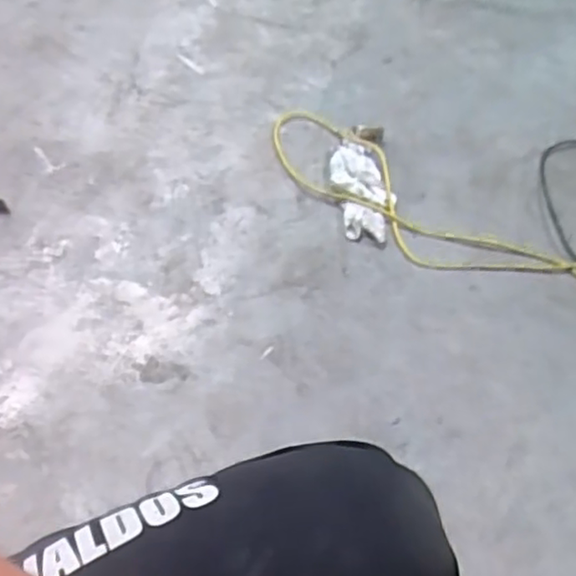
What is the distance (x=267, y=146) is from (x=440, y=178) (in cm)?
28.5

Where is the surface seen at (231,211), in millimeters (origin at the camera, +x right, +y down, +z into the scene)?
(-89, -118, 1037)

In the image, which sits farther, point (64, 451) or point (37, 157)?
point (37, 157)

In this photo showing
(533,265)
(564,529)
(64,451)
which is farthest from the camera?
(533,265)

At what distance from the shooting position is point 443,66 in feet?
3.790

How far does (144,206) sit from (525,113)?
64.0 cm

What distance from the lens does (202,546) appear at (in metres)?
0.326

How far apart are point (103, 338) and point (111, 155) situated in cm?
38.8

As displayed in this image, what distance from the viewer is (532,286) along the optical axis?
0.906 m

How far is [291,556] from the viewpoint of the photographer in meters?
0.320

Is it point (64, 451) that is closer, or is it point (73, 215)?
point (64, 451)

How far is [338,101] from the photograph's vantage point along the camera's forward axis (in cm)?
113.7

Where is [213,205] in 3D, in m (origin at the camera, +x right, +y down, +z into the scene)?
(-0.118, -0.129, 1.051)

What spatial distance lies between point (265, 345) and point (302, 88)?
496mm

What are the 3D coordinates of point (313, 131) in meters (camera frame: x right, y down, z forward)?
(0.040, -0.248, 1.075)

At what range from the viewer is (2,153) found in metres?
1.153

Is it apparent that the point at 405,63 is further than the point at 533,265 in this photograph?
Yes

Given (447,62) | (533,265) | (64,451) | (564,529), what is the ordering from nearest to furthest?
(564,529), (64,451), (533,265), (447,62)

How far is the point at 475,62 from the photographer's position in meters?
1.152

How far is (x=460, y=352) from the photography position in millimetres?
856

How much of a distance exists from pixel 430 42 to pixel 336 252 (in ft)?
1.544

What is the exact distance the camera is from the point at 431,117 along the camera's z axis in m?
1.104

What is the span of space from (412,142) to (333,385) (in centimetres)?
44.6
